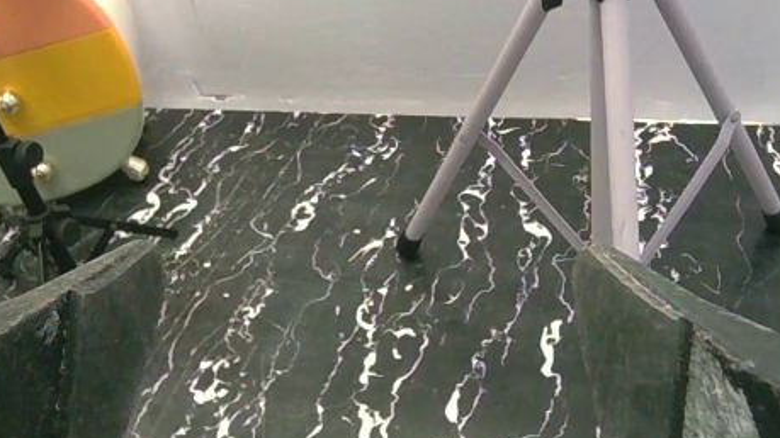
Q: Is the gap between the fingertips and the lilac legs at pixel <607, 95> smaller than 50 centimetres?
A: Yes
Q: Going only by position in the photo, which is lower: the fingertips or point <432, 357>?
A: Point <432, 357>
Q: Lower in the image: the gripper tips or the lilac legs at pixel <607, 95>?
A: The gripper tips
